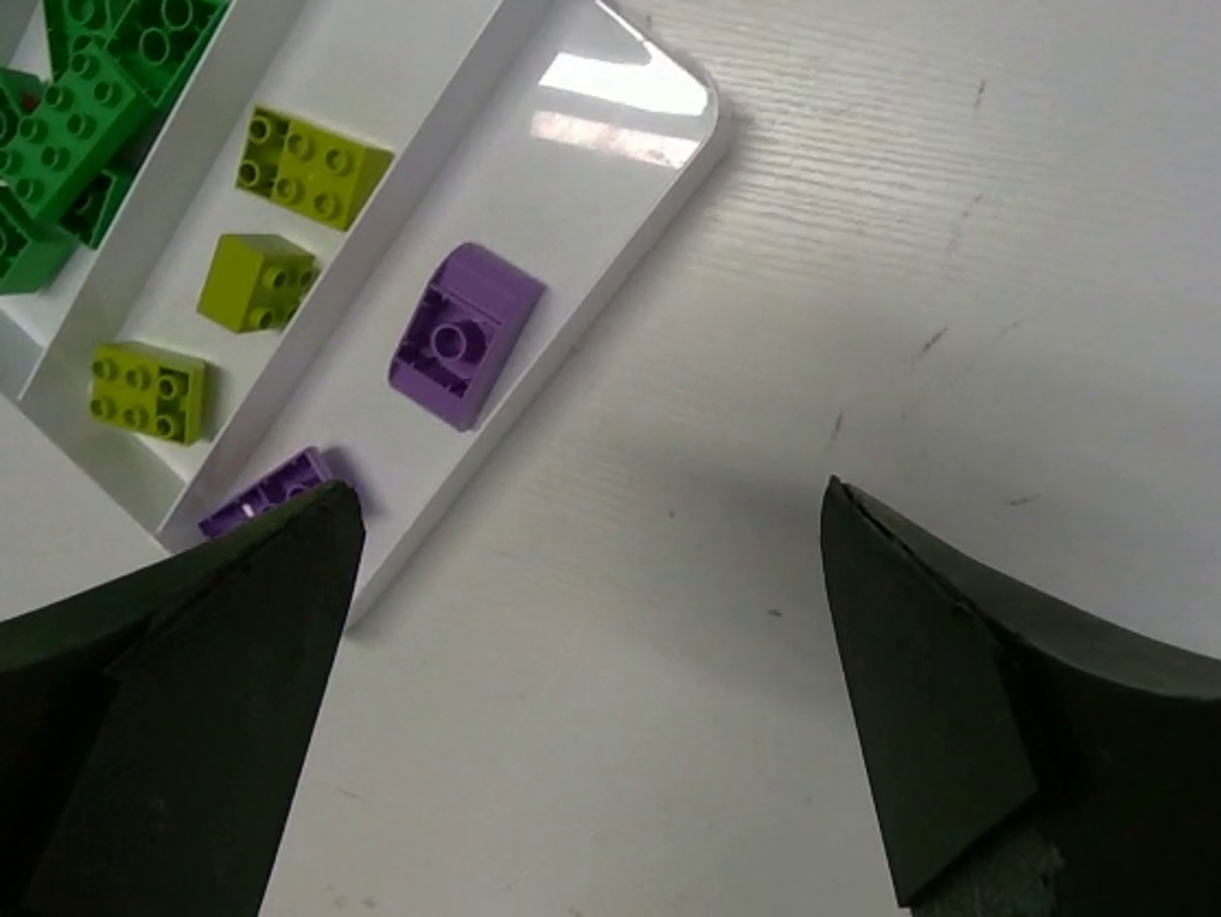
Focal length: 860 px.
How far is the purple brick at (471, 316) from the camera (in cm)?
30.6
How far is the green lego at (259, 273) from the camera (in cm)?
32.9
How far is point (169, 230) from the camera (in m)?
0.343
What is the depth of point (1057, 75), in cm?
25.8
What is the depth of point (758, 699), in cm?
31.6
